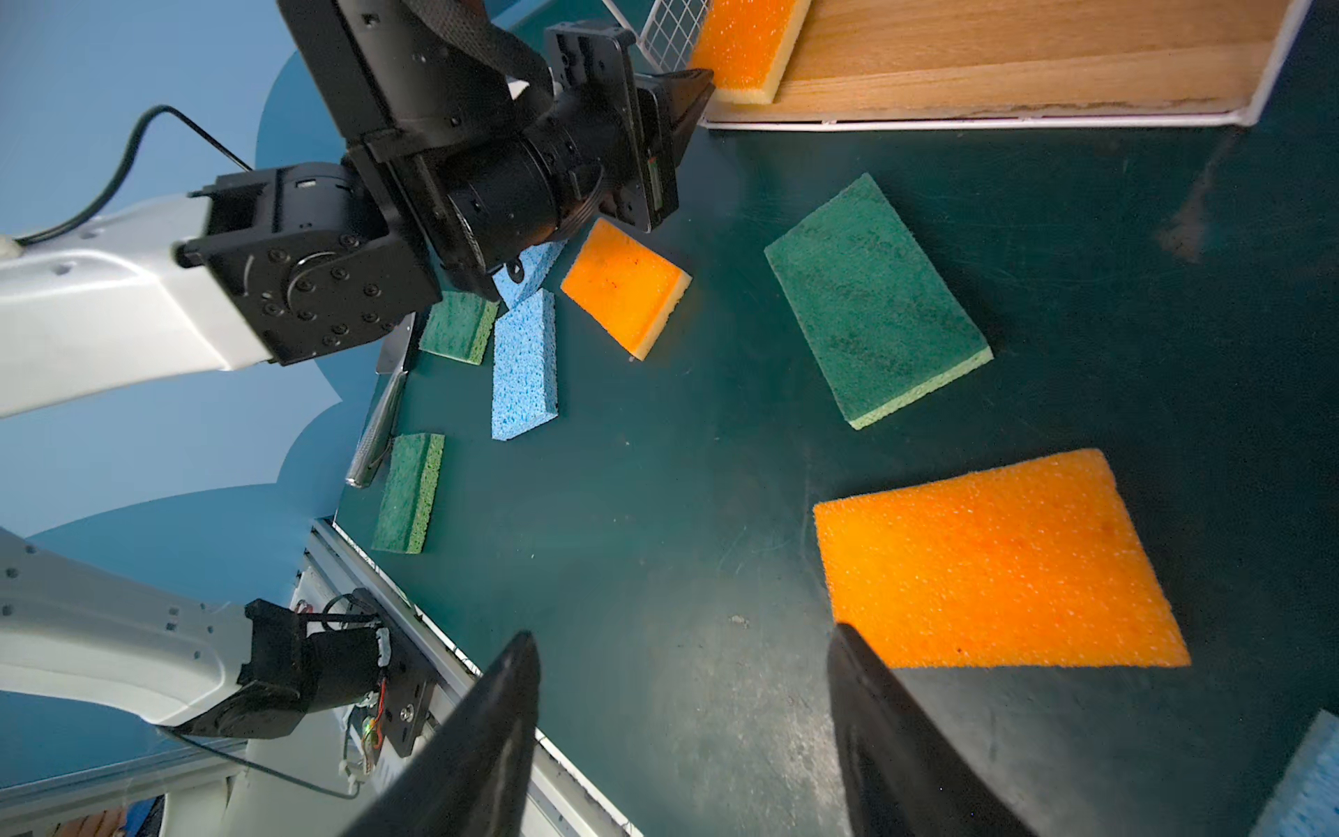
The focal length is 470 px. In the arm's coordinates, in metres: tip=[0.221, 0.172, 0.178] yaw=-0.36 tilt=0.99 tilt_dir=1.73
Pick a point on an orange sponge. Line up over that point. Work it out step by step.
Orange sponge: pixel (747, 39)
Where the gripper would land: (876, 618)
Gap right in the picture ≈ -0.033 m
Gap up in the picture ≈ 0.342 m
Picture right, in the arm's axes = (cos(yaw), sin(yaw)) = (cos(-0.36), sin(-0.36)) = (0.936, -0.352)
Picture up, in the arm's axes = (-sin(yaw), cos(yaw)) = (0.352, 0.936)
Move = gap right · picture right + gap up · picture up = -0.033 · (0.936, -0.352) + 0.342 · (0.352, 0.936) = (0.089, 0.332) m
Target = tip + move = (0.221, 0.172) + (0.089, 0.332) = (0.310, 0.504) m
Distance to move = √(0.089² + 0.332²) = 0.344 m
Lined up already (within 0.02 m)? 0.344 ≥ 0.02, so no
